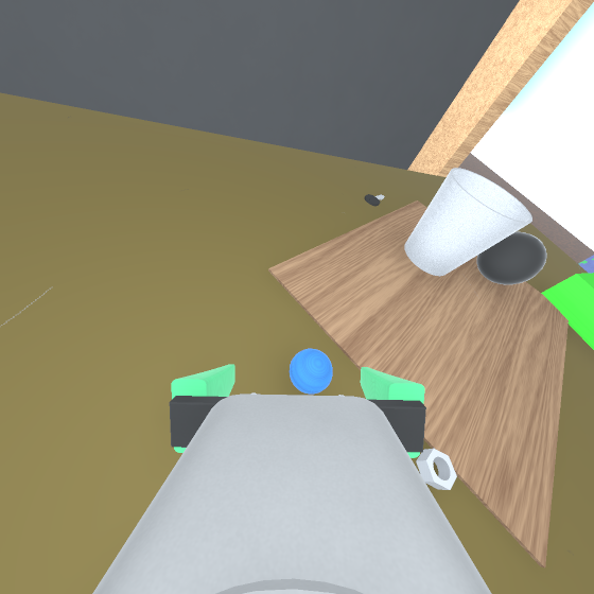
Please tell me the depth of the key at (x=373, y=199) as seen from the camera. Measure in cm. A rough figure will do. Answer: 37
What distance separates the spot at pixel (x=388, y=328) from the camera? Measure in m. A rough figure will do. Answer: 0.22
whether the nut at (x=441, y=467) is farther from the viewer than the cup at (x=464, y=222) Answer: no
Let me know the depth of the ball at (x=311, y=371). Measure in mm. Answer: 148
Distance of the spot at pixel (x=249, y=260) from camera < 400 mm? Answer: yes
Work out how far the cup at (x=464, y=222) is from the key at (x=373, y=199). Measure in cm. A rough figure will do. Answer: 16
